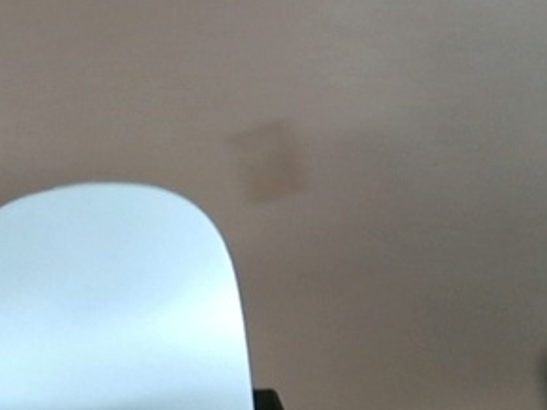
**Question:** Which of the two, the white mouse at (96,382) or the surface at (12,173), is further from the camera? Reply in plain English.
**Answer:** I think the surface at (12,173).

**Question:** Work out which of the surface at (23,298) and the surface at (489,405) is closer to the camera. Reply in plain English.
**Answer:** The surface at (23,298) is closer.

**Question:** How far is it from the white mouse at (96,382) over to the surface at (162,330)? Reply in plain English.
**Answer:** They're about 0.6 in apart.

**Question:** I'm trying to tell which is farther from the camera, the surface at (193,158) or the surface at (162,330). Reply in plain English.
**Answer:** It's the surface at (193,158).

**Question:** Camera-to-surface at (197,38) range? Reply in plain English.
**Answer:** About 10.9 in.

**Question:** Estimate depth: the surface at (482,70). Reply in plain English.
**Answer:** Roughly 11.5 in.

